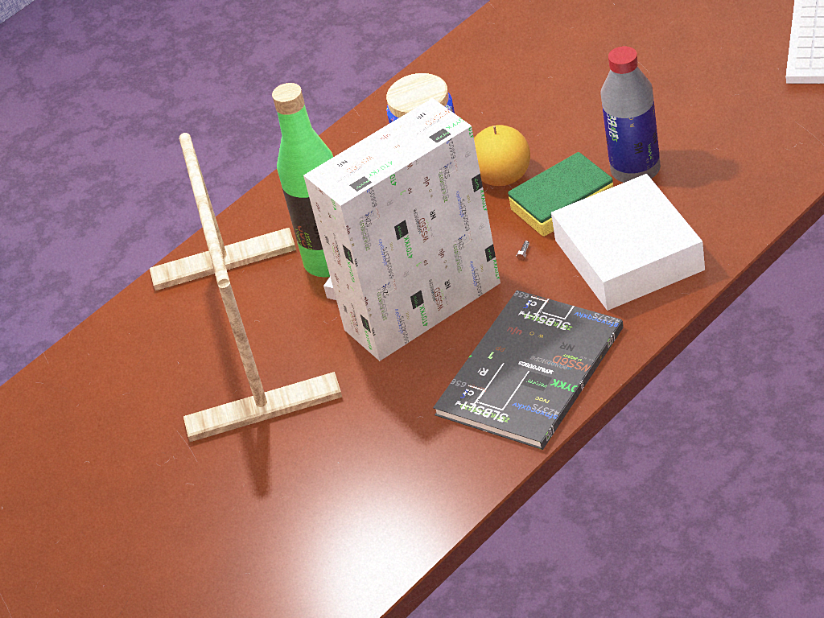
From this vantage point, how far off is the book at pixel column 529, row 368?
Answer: 2.03 m
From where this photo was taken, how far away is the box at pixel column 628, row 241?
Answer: 2.09 m
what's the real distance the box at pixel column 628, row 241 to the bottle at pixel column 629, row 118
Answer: 0.15 m
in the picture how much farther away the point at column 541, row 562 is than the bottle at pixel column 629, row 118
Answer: 0.75 m
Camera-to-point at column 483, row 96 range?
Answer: 2.37 m
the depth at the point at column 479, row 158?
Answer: 2.21 m
